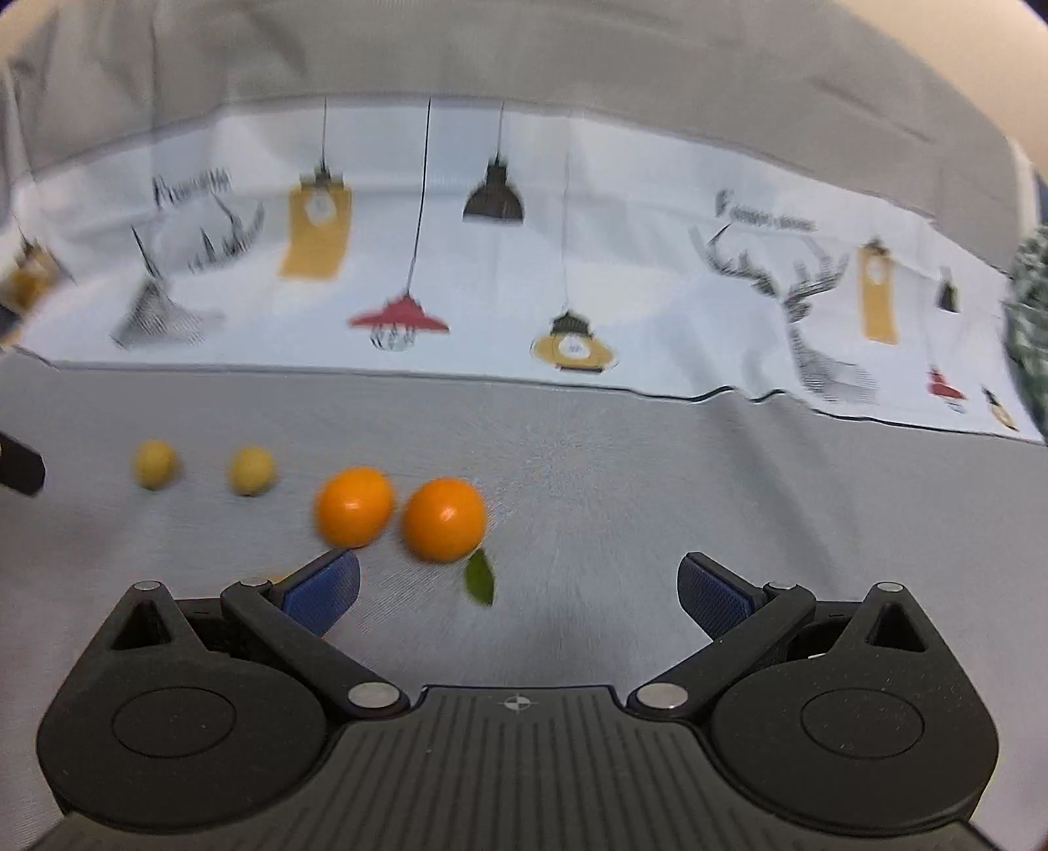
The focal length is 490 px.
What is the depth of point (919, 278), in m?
0.45
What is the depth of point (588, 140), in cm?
41.5
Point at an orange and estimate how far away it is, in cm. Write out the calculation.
Position in the image: (445, 518)
Opposite edges: (402, 520), (485, 520)
Size in the image = 485 - 402 = 83 px
Actual size ≈ 3.8 cm
Distance from the camera = focal length * actual size / size in the image = 490 * 3.8 / 83 = 22.4 cm
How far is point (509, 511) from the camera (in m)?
0.25
